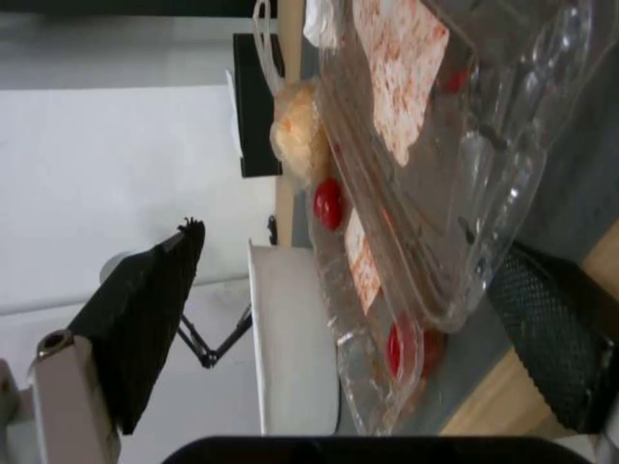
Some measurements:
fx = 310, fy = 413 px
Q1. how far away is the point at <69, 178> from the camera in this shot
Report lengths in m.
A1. 0.793 m

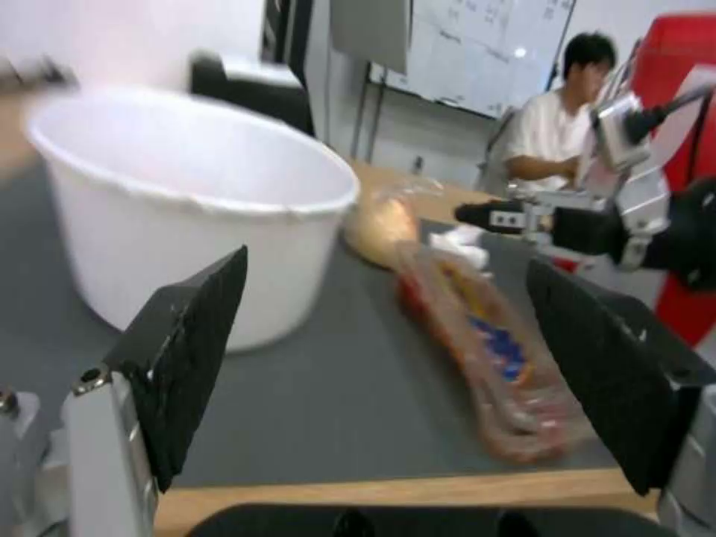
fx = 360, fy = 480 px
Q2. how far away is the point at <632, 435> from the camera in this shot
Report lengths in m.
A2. 0.081 m

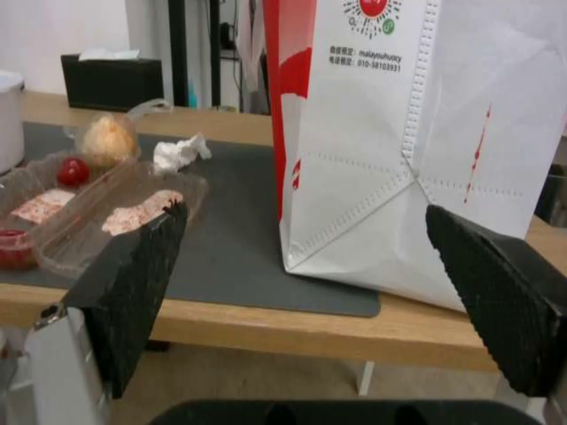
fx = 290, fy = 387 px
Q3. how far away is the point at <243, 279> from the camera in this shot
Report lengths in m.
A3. 0.289 m

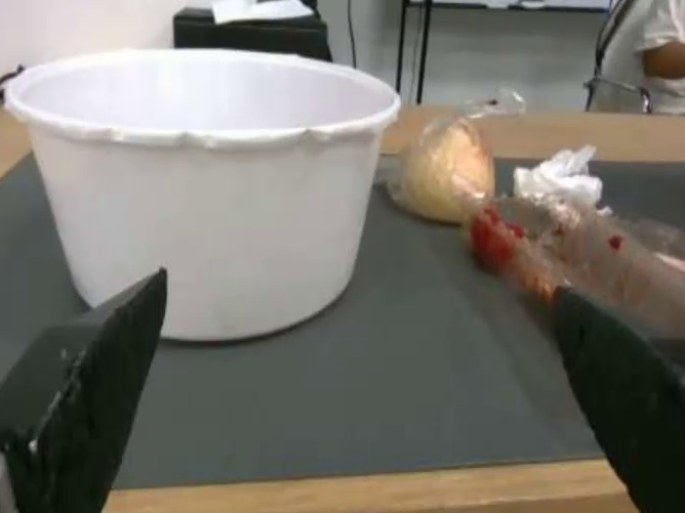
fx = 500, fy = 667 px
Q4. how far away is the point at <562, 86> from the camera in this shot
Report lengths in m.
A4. 3.241 m

